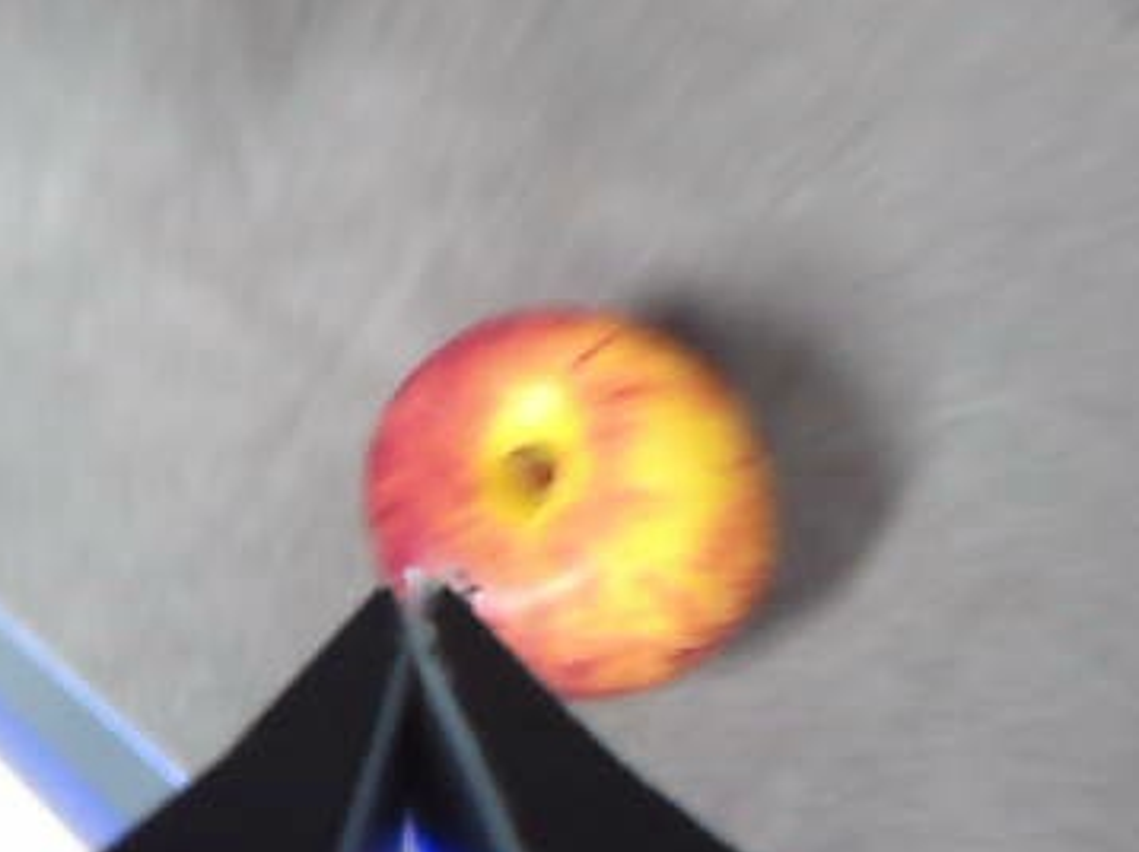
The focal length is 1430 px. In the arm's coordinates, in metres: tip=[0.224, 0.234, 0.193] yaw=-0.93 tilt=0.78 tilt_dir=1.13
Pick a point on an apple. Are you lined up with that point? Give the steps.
Apple: pixel (577, 494)
Going straight down, the gripper lands at: (778, 716)
Offset right in the picture ≈ -0.021 m
Offset up in the picture ≈ 0.036 m
Picture right, in the arm's axes = (cos(yaw), sin(yaw)) = (cos(-0.93), sin(-0.93)) = (0.598, -0.802)
Picture up, in the arm's axes = (-sin(yaw), cos(yaw)) = (0.802, 0.598)
Move = offset right * picture right + offset up * picture up = -0.021 * (0.598, -0.802) + 0.036 * (0.802, 0.598) = (0.016, 0.038) m
New position = tip + move = (0.224, 0.234) + (0.016, 0.038) = (0.240, 0.272) m
Length of the move = sqrt(0.016^2 + 0.038^2) = 0.041 m
Lined up (within 0.02 m)? 0.041 >= 0.02, so no
